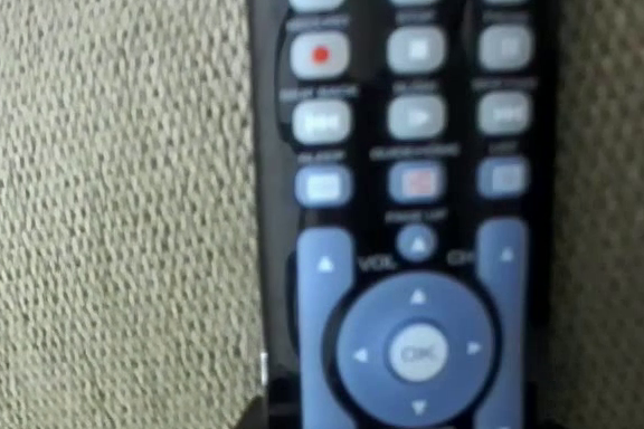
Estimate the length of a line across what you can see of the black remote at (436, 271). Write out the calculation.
Actual span ≈ 4.7 cm
Edges: (261, 273), (544, 270)
Span in the image = √((544 - 261)² + (273 - 270)²) = 283 px
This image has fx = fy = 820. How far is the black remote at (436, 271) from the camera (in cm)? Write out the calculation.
Depth = focal length · actual span / span in the image = 820 · 4.7 / 283 = 13.6 cm
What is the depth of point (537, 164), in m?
0.13
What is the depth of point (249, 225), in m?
0.17
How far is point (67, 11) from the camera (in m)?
0.19
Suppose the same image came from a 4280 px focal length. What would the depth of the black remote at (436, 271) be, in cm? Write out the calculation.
Depth = focal length · actual span / span in the image = 4280 · 4.7 / 283 = 71.1 cm
